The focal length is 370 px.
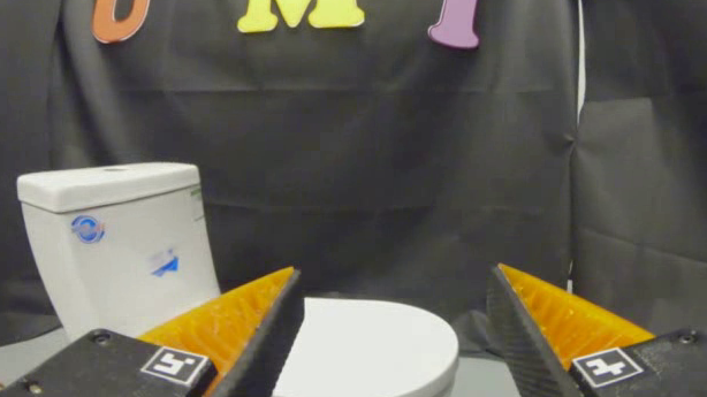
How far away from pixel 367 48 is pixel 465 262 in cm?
81.9

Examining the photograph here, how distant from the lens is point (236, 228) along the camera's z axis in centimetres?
120.0

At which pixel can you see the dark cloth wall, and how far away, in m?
[371,159], 1.103 m

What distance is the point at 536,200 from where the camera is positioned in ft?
3.254

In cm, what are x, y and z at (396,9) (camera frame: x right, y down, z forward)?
(11.0, -60.1, 90.8)

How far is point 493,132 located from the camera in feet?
3.287

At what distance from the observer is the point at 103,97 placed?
1.032m

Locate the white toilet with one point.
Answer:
(359, 375)

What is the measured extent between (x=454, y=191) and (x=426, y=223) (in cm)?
14.8

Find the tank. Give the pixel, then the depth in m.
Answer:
(116, 244), 0.473 m

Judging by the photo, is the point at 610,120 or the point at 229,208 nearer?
the point at 610,120

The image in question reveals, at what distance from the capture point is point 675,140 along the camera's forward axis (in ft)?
1.675

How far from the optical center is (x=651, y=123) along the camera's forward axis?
574 mm

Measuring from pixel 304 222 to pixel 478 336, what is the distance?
713 millimetres

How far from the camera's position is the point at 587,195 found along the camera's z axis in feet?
2.677

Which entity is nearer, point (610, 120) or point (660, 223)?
point (660, 223)

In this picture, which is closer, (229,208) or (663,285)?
(663,285)

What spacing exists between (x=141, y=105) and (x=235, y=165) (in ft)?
1.357

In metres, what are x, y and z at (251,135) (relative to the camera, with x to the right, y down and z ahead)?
(-0.313, -0.209, 1.087)

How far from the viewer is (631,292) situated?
2.071ft
